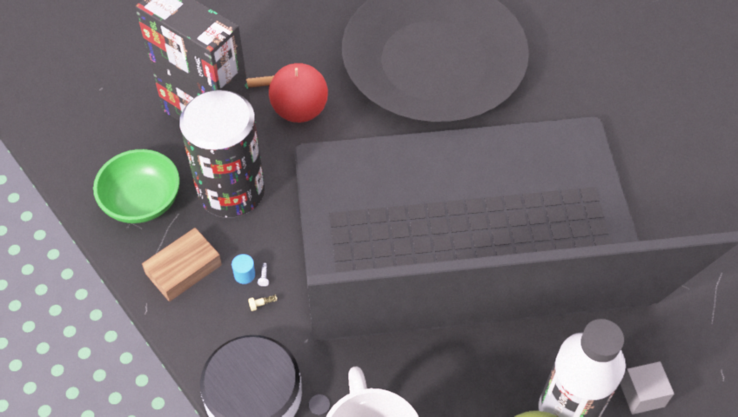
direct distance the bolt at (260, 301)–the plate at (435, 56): 0.35 m
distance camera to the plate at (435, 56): 1.07 m
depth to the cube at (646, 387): 0.84 m
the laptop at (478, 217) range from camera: 0.95 m
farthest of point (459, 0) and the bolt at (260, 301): point (459, 0)
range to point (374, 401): 0.76 m
